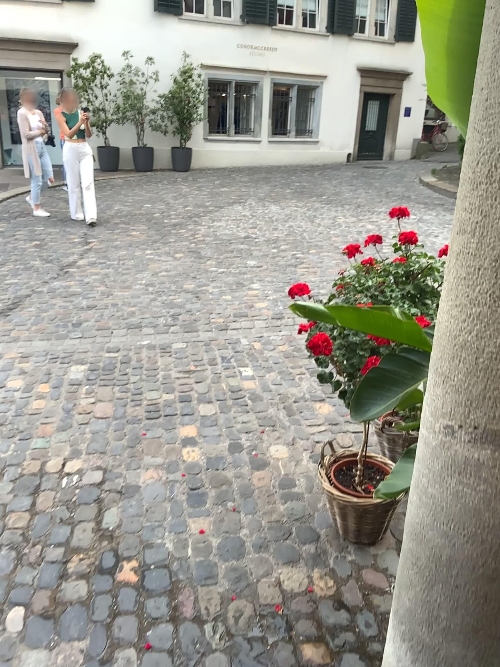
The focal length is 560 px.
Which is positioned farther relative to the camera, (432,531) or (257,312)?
(257,312)

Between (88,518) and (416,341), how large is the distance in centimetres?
157

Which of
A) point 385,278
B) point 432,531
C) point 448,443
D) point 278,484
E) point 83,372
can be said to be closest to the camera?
point 448,443

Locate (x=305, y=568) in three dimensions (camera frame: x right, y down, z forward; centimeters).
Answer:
(20, 86, 198)

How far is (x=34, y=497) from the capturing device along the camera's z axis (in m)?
2.34

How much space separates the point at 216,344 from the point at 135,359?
0.58 metres

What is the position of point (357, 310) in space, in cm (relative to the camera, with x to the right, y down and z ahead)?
(26, -4, 132)

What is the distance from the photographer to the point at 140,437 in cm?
281

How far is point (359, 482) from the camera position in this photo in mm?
2111

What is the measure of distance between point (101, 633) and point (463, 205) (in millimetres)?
1631

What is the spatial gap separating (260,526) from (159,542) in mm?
397

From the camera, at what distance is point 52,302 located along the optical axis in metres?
4.75

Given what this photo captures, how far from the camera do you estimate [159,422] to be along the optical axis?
2955 millimetres

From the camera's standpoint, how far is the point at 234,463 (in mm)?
2592

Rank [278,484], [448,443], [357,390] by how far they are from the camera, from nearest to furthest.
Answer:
[448,443] → [357,390] → [278,484]

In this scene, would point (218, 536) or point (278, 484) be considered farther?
point (278, 484)

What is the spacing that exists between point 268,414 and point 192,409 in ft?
1.39

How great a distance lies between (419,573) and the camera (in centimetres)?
104

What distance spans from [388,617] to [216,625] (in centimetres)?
81

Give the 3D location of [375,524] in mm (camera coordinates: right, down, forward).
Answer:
(465, 728, 2047)

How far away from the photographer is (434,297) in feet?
6.51

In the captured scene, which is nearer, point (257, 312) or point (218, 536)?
point (218, 536)

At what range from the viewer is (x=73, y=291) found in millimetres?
4992
